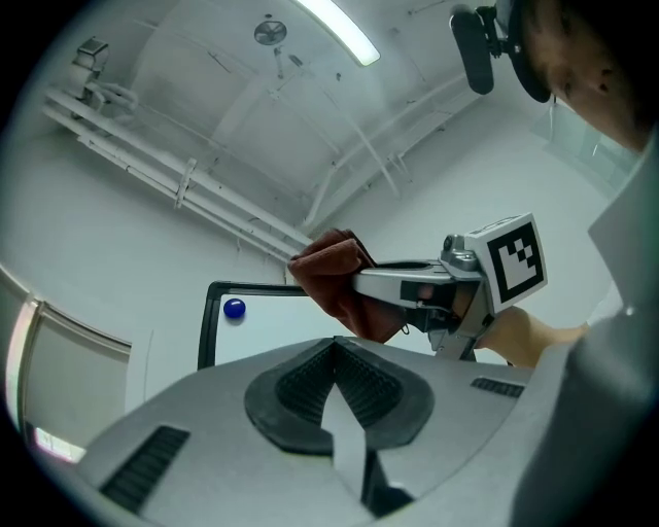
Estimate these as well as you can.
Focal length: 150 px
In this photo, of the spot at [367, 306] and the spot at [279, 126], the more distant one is the spot at [279, 126].
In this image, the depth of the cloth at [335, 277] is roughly 18 cm.
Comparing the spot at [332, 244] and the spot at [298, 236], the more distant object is the spot at [298, 236].
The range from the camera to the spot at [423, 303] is 13 cm.
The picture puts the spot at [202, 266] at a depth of 103 cm.
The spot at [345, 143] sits 165 cm from the camera.
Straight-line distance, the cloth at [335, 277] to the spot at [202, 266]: 133 cm.
